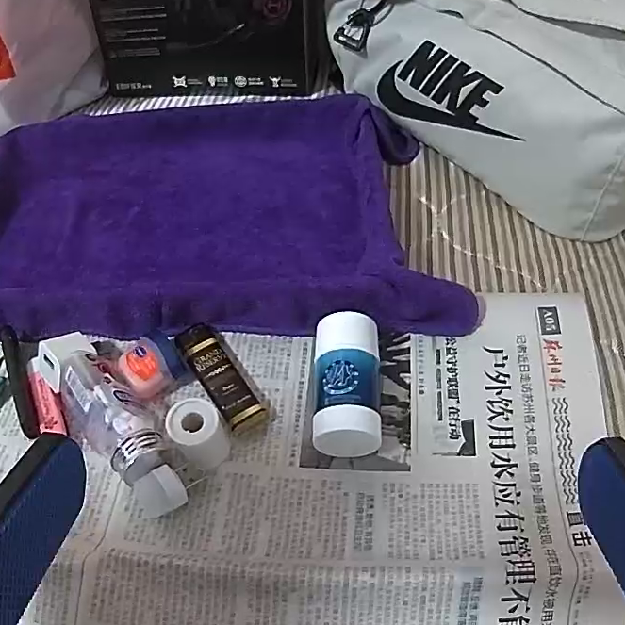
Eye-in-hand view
Question: To get the blue bottle near (348, 381) sliding toward the dark gold-labelled bottle near (227, 381), which side of it do I hit, right or left, camera view?
Answer: right

Question: Would you advise leaving a smaller empty area for the blue bottle near (348, 381) than for the grey Nike bag near (566, 75) on a desk?
Answer: yes

Question: Imagine showing someone this image flipped left-to-right; which object would they see farther right, the blue bottle near (348, 381) or the white tape roll?
Answer: the white tape roll

Question: False or true: the blue bottle near (348, 381) is not smaller than the grey Nike bag near (566, 75) in real life?
Answer: false

